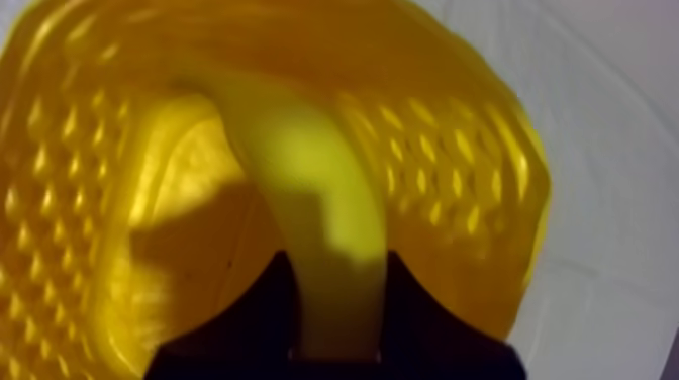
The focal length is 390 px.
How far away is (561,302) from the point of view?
0.284m

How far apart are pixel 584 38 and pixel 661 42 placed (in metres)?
0.133

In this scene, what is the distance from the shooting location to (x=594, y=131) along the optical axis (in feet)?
0.928

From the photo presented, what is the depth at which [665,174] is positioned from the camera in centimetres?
33.9

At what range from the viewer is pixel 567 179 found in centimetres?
27.4

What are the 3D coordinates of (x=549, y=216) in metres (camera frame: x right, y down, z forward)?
(0.149, 0.019, 0.268)

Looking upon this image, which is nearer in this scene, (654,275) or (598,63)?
(598,63)

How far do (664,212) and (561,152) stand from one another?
0.220m

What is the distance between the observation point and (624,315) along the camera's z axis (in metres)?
0.331

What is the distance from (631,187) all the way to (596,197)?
64mm

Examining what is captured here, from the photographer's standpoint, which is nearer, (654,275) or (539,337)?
(539,337)

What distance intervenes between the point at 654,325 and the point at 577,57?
35.8 cm

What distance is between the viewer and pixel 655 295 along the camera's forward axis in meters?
0.356

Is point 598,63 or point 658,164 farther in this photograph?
point 658,164

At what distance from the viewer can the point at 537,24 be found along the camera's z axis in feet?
0.829

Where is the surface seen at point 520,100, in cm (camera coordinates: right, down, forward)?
(11.8, -6.3, 25.0)

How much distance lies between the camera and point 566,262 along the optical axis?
11.09 inches
